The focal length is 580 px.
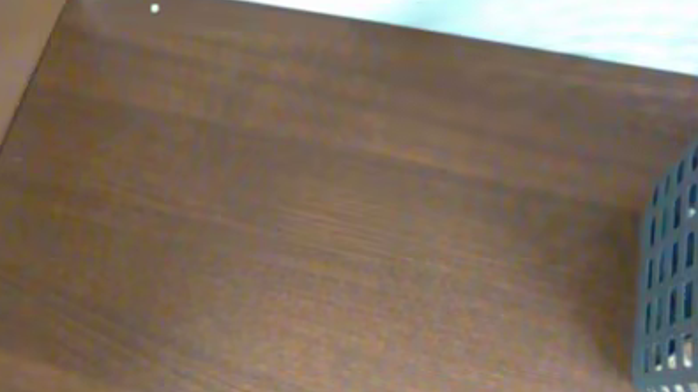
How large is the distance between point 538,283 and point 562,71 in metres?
0.22

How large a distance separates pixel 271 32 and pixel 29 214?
1.042ft

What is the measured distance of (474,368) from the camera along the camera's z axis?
49.6cm

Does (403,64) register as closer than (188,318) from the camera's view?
No

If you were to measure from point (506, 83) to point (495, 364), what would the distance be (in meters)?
0.28

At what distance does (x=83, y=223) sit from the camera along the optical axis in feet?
1.80

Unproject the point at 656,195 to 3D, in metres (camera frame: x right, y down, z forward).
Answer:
(0.257, 0.001, 0.516)

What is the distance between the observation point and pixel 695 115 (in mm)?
582

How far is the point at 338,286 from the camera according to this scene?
52.3 cm

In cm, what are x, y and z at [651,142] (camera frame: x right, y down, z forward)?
(27.9, -4.9, 57.3)

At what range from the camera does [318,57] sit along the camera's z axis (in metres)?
0.61

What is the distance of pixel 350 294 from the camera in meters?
0.52

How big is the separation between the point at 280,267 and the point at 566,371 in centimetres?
26.2

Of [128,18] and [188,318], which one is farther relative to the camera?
[128,18]

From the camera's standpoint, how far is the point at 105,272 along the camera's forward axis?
1.734 ft

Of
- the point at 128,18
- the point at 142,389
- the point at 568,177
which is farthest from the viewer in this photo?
the point at 128,18

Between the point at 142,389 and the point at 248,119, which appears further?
the point at 248,119

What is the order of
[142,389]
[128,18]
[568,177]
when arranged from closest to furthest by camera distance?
[142,389], [568,177], [128,18]

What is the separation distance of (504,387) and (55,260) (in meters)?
0.43

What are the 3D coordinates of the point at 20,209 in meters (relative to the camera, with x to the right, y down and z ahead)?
(-0.337, 0.013, 0.554)

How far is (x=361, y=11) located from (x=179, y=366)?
1.323 ft

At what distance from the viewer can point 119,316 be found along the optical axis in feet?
1.68

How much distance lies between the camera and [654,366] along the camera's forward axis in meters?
0.43
